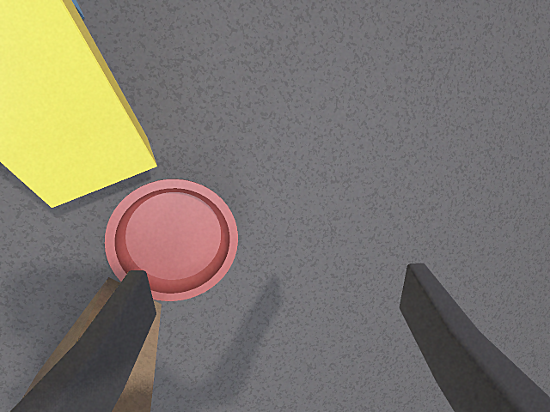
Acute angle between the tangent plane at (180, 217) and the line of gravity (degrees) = 90
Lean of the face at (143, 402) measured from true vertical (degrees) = 0
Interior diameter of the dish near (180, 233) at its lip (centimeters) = 6
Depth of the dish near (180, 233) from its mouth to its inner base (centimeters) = 1
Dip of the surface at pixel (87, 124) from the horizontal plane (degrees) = 37
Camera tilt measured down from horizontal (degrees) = 70
